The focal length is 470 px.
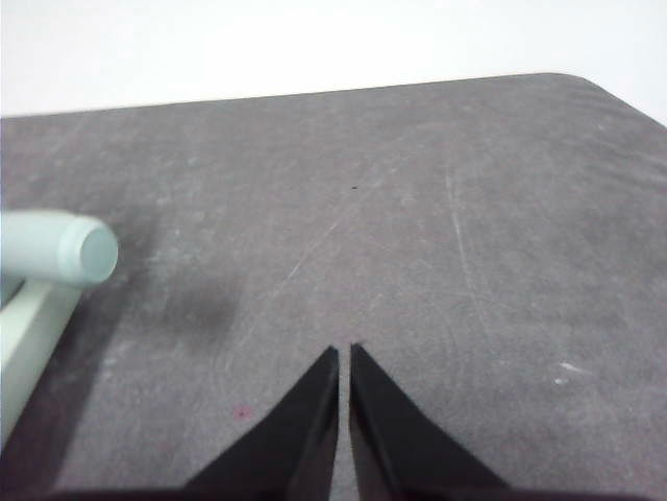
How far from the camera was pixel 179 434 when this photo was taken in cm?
25.3

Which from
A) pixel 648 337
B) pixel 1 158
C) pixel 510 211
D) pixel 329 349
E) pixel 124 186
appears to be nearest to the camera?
pixel 329 349

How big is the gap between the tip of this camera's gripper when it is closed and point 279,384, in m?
0.166

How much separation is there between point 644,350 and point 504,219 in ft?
0.505

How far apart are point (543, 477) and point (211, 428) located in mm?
171

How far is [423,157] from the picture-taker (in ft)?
1.667

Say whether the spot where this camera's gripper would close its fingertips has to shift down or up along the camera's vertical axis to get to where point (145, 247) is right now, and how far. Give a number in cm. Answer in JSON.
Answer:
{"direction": "up", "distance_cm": 3.1}

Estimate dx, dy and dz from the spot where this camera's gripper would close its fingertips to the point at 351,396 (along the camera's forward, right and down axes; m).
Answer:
(-0.015, 0.001, 0.004)

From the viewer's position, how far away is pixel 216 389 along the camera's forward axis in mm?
275

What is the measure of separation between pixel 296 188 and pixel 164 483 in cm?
29.3

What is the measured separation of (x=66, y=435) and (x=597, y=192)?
45.4cm

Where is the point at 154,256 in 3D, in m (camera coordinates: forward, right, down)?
(0.382, -0.152, 0.006)

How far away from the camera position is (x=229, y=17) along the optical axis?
62.0cm

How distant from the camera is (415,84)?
69.9 centimetres

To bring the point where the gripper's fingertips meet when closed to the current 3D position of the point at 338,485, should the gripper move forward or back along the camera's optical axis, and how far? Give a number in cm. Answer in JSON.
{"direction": "forward", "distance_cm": 10.5}

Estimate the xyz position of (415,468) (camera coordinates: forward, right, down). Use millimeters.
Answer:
(70, 11, 33)

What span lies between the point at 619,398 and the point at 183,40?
631mm

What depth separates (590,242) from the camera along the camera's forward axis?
37.8 cm

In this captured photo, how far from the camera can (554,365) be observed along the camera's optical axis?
28.2cm

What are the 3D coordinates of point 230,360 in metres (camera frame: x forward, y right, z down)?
(0.292, -0.069, 0.069)

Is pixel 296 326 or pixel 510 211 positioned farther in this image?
pixel 510 211

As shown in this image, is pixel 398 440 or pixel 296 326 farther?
pixel 296 326

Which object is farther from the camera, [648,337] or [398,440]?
[648,337]

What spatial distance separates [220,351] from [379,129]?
36.4cm

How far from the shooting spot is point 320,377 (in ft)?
0.334

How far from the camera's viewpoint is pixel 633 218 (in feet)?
1.319

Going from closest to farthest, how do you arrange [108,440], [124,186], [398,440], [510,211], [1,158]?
[398,440] → [108,440] → [510,211] → [124,186] → [1,158]
